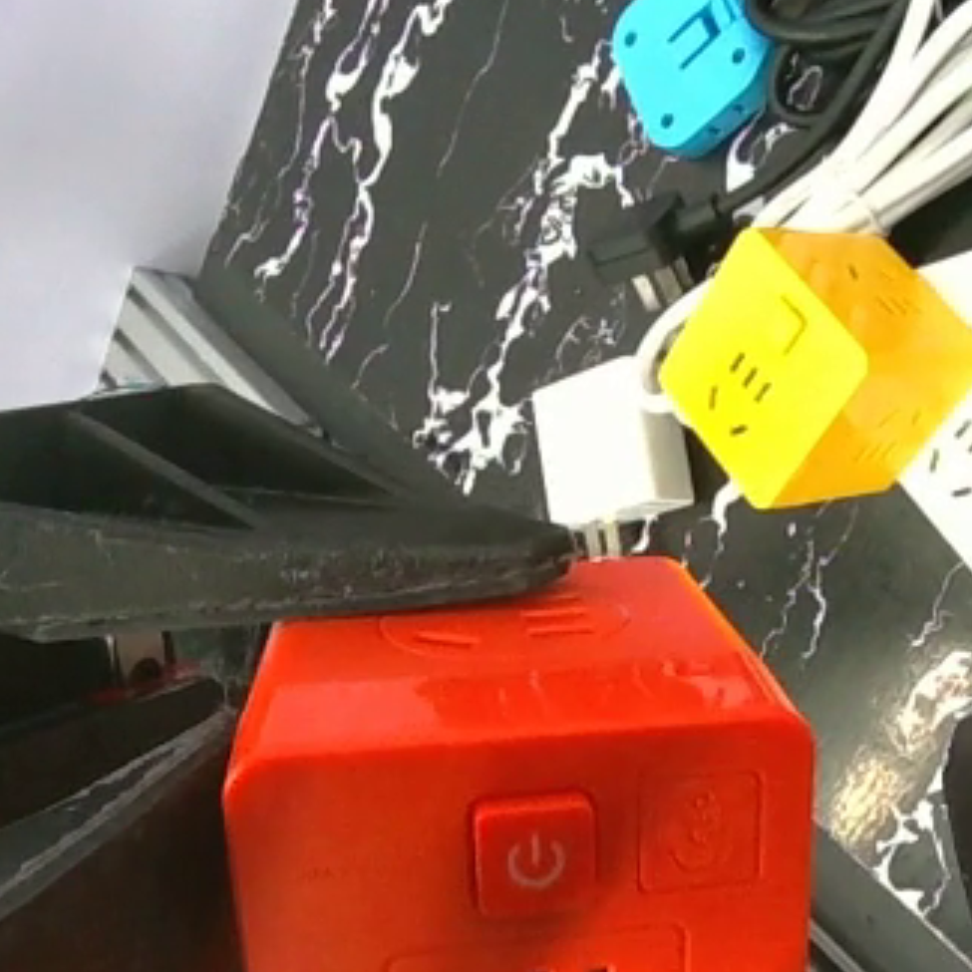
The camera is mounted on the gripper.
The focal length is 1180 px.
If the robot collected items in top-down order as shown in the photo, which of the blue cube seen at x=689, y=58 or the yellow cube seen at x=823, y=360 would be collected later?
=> The yellow cube.
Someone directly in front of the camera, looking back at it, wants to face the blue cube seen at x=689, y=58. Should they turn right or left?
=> Left.
